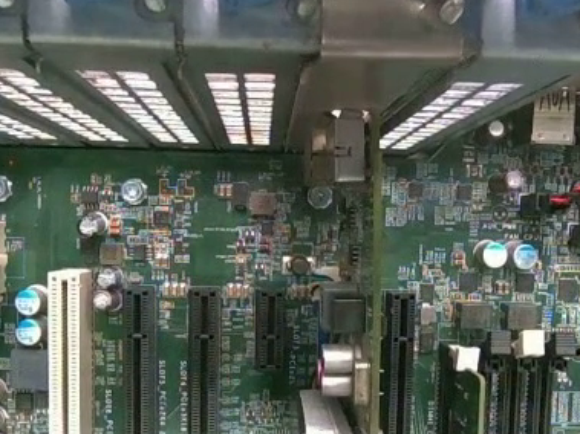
Tell me how far into the scene the motherboard seen at (210, 223) sits, measured from the camera.
A) 23.0 in
B) 13.2 in
C) 40.2 in
D) 7.6 in
D
Check whether point (57, 413) lies at a greater depth than point (20, 32).
A) No
B) Yes
B
please estimate depth for point (554, 202)
A) 12.4 in
B) 4.0 in
C) 7.1 in
D) 2.3 in
C
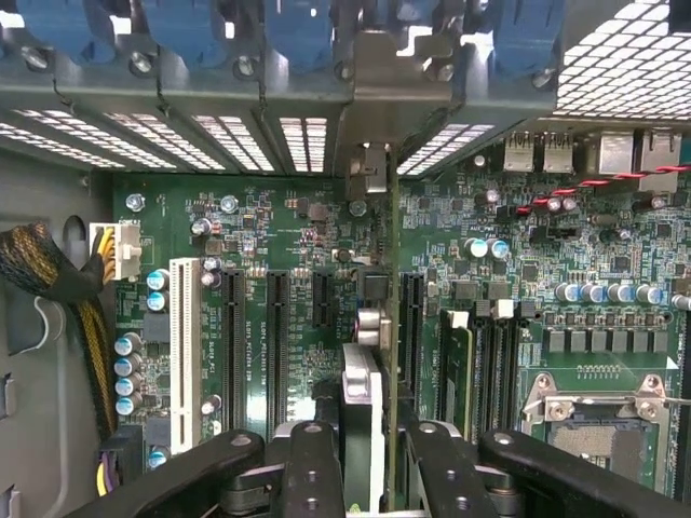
Tell me how far into the scene point (368, 48) sits, measured from the camera.
A) 1.9 in
B) 3.4 in
C) 1.1 in
B
Check whether the motherboard seen at (270, 231) lies at a greater depth than point (80, 123).
A) No
B) Yes
B
please estimate depth for point (154, 317)
A) 13.7 in
B) 25.3 in
C) 46.5 in
D) 7.5 in
D
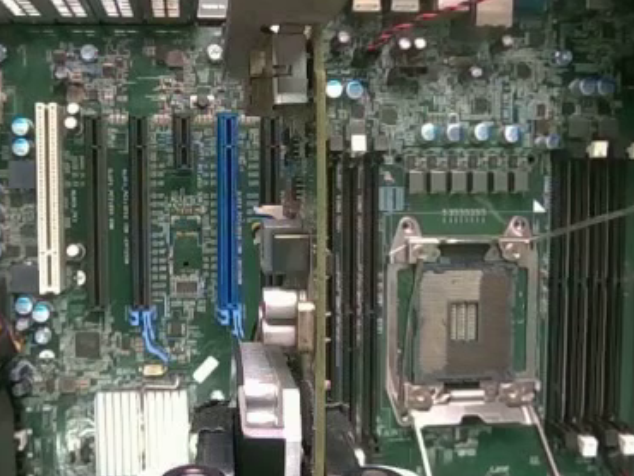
Tell me how far into the scene point (367, 127) sits, measured from the camera.
A) 12.9 in
B) 9.0 in
A
Check whether point (293, 370) lies at a greater depth than point (358, 285).
A) Yes
B) No
B
please estimate depth for the gpu seen at (316, 285)
A) 5.1 in
B) 7.4 in
A
